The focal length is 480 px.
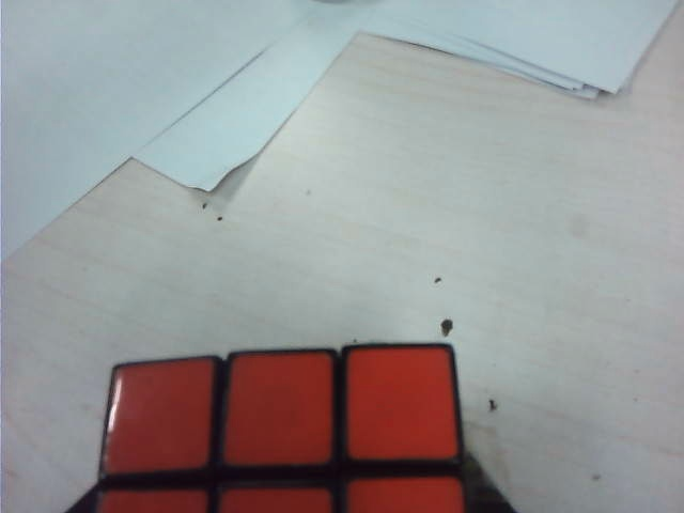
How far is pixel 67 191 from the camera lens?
0.581 feet

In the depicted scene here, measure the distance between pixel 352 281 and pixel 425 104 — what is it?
0.072m

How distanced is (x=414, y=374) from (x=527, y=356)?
67mm

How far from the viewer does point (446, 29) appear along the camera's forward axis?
188 mm

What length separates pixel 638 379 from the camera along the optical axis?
126 mm

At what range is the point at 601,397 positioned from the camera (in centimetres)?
12.5

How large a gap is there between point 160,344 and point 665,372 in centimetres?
14.0

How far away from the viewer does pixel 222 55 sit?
19.7 cm

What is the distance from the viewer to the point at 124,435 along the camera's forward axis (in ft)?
0.252

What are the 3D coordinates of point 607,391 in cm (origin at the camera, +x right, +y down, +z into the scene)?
(6.7, 3.5, 12.6)

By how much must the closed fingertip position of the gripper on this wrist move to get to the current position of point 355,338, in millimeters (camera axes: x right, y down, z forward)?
(11, -13, 45)

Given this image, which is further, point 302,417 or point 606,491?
point 606,491

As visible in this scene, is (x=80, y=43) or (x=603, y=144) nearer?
(x=603, y=144)

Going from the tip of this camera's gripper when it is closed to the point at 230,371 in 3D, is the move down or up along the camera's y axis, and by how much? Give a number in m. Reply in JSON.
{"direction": "up", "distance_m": 0.018}

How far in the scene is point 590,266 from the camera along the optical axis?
0.461 ft

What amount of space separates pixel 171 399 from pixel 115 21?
20.0cm

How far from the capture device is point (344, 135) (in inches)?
6.78

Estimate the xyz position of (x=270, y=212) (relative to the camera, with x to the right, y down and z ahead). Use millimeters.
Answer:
(-26, -14, 162)

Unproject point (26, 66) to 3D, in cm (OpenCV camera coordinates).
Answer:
(-13.9, -8.1, 21.0)

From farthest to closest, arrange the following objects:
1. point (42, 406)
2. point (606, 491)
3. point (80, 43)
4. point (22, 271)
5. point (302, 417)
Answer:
point (80, 43) → point (22, 271) → point (42, 406) → point (606, 491) → point (302, 417)

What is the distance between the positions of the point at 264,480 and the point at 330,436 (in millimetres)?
12

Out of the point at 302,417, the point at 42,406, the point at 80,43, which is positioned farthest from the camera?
the point at 80,43

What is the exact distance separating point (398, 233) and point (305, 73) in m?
0.079

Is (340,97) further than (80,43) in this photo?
No

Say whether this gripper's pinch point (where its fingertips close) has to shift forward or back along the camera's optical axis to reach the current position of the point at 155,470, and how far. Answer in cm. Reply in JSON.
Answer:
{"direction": "back", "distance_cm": 2.1}

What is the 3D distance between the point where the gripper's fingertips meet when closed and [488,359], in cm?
6.1

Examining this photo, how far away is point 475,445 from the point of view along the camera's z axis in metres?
0.125
